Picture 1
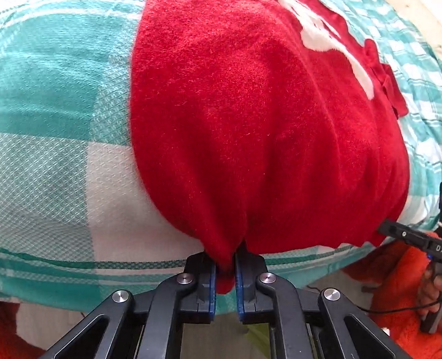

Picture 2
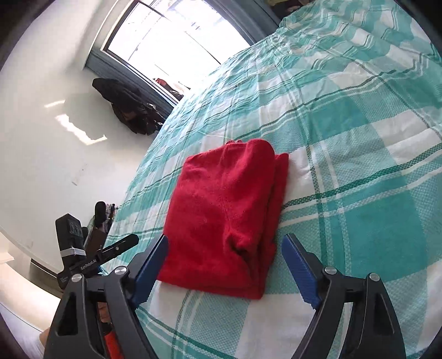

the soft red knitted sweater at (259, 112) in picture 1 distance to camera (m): 0.08
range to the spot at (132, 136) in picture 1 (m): 0.07
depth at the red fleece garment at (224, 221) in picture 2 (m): 0.19
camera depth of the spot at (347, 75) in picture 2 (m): 0.19
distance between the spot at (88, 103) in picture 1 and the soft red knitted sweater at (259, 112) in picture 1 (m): 0.07
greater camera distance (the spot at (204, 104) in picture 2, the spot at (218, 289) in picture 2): spot at (204, 104) in picture 2
